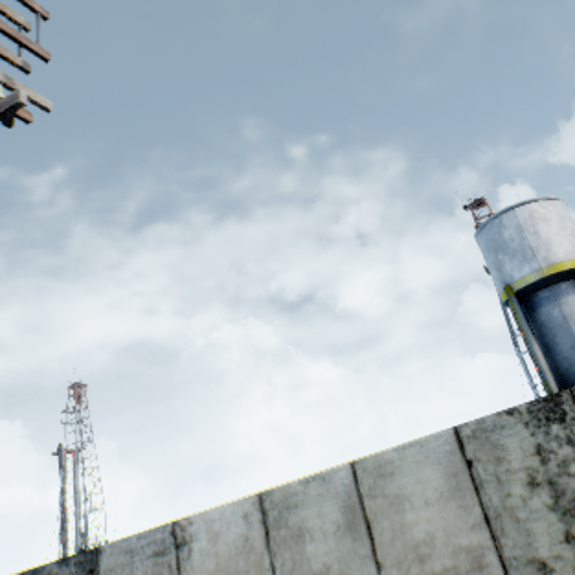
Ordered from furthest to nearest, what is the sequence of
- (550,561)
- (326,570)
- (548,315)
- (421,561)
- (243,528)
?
(548,315)
(243,528)
(326,570)
(421,561)
(550,561)

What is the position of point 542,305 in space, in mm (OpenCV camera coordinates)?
(10143, 577, 23004)

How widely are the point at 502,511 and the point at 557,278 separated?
18.8m

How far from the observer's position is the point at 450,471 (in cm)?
634

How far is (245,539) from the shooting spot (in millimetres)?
7294

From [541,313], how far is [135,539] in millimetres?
19319

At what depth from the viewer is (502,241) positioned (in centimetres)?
2390

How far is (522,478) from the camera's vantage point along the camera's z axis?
6010 mm

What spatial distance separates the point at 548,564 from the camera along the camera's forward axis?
5.78 m

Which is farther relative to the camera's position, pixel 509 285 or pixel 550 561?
pixel 509 285

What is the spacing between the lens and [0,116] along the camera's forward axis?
12.8 feet

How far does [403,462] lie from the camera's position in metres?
6.60

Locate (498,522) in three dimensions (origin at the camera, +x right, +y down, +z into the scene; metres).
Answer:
(2.08, 2.20, 6.04)

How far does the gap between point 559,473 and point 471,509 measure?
0.94 m

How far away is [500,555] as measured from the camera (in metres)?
5.99

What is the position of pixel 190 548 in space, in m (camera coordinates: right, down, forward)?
(-1.09, 2.94, 7.60)

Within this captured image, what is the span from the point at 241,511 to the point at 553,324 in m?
18.8

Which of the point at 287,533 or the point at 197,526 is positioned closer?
the point at 287,533

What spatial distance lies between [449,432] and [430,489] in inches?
23.2

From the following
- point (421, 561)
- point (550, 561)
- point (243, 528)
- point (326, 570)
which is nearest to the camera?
point (550, 561)

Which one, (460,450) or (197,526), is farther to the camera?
(197,526)

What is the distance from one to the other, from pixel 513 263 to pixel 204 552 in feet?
63.6

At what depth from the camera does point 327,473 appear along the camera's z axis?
698 centimetres
